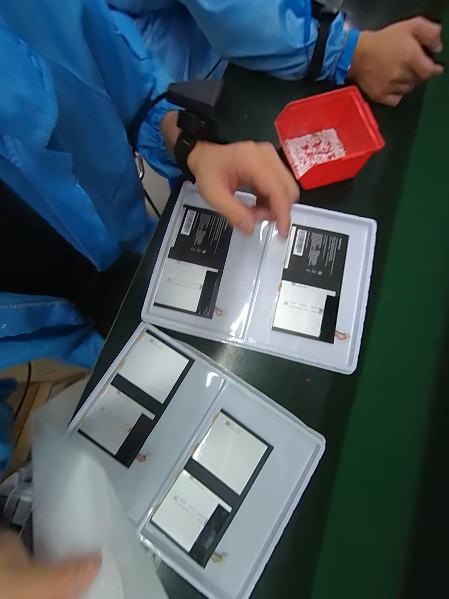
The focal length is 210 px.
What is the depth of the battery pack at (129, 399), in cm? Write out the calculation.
Endpoints: (171, 347), (102, 449)
Actual size: about 18.6 cm
Size in the image = sqrt((171 - 102)^2 + (449 - 347)^2) = 123 px
Distance from the camera = focal length * actual size / size in the image = 210 * 18.6 / 123 = 31.8 cm
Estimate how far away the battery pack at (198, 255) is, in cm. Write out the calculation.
Endpoints: (206, 209), (182, 311)
Actual size: about 16.6 cm
Size in the image = sqrt((206 - 182)^2 + (311 - 209)^2) = 105 px
Distance from the camera = focal length * actual size / size in the image = 210 * 16.6 / 105 = 33.2 cm
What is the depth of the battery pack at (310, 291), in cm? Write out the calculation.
Endpoints: (321, 229), (302, 336)
Actual size: about 16.7 cm
Size in the image = sqrt((321 - 302)^2 + (336 - 229)^2) = 109 px
Distance from the camera = focal length * actual size / size in the image = 210 * 16.7 / 109 = 32.2 cm
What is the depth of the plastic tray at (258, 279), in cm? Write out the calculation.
Endpoints: (161, 248), (368, 299)
Actual size: about 33.8 cm
Size in the image = sqrt((368 - 161)^2 + (299 - 248)^2) = 213 px
Distance from the camera = focal length * actual size / size in the image = 210 * 33.8 / 213 = 33.3 cm
